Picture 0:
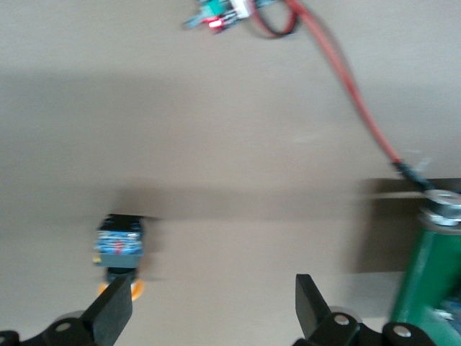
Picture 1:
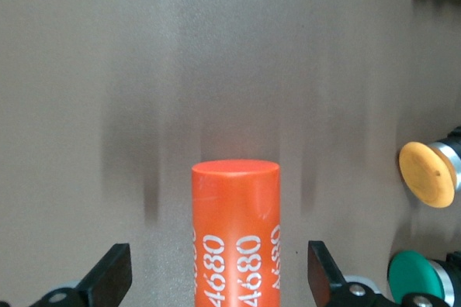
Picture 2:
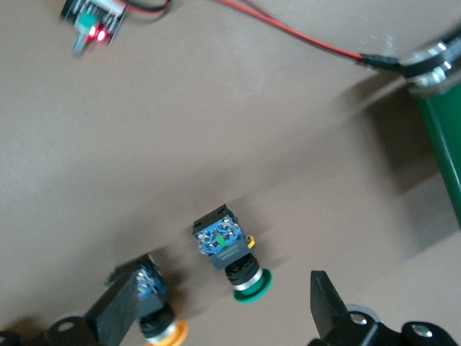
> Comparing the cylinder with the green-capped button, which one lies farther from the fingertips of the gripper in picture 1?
The green-capped button.
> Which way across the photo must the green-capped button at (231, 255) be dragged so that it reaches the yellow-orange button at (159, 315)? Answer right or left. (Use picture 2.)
Left.
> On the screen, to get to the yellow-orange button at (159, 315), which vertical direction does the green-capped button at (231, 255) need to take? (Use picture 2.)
Down.
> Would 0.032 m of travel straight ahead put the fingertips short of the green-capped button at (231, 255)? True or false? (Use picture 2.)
True.
